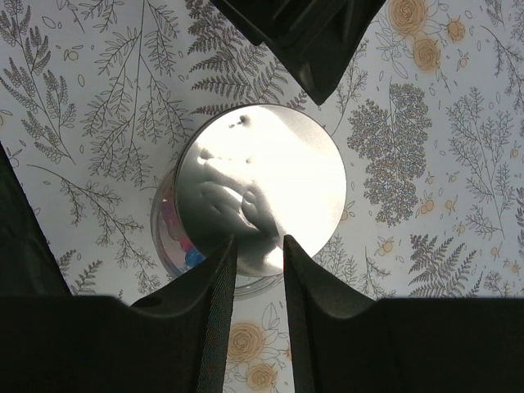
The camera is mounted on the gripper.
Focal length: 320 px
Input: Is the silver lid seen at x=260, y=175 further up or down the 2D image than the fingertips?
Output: In the 2D image, the silver lid seen at x=260, y=175 appears further up.
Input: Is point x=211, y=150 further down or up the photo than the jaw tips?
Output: In the photo, point x=211, y=150 appears further up.
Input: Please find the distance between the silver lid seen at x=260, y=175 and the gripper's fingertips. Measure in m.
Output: Close to 0.031 m.
